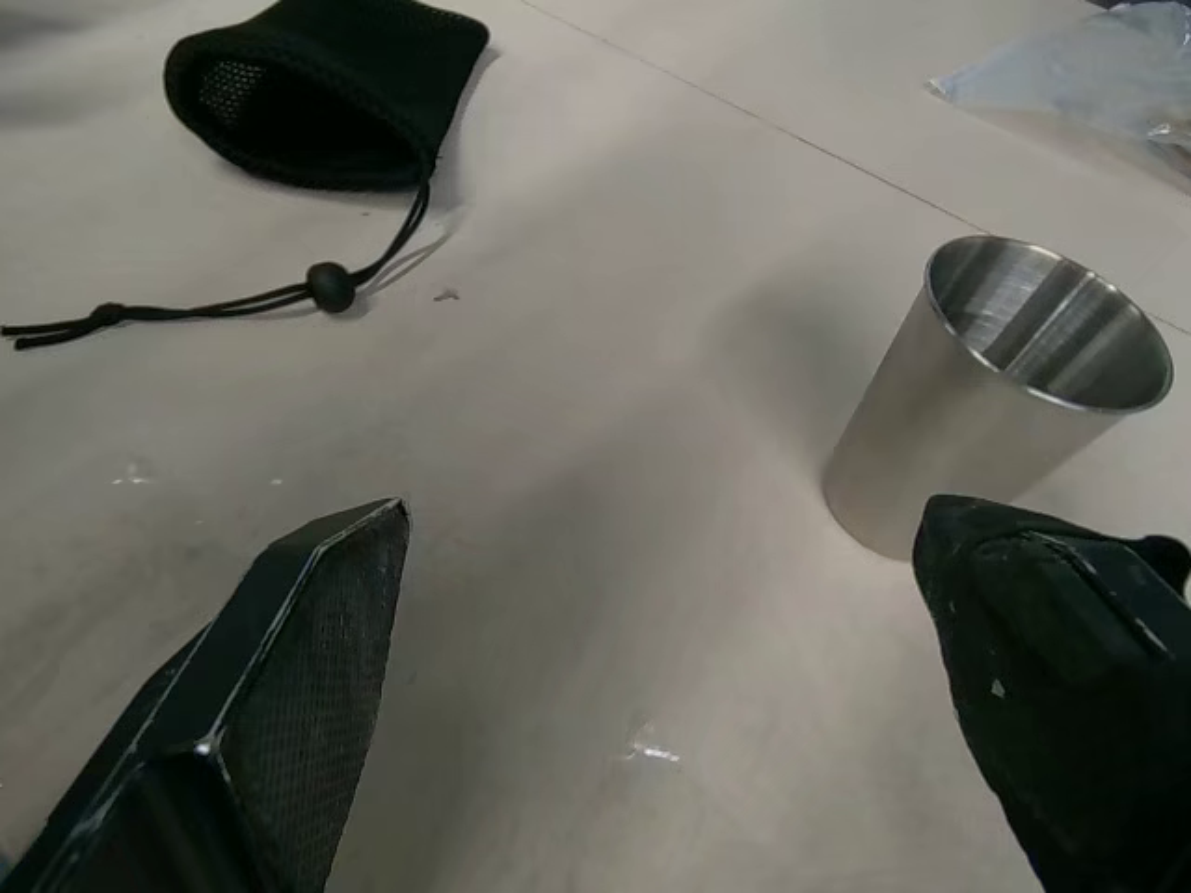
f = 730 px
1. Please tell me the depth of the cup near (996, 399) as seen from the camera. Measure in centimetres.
16.7 centimetres
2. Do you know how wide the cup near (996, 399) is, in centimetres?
5.6 centimetres
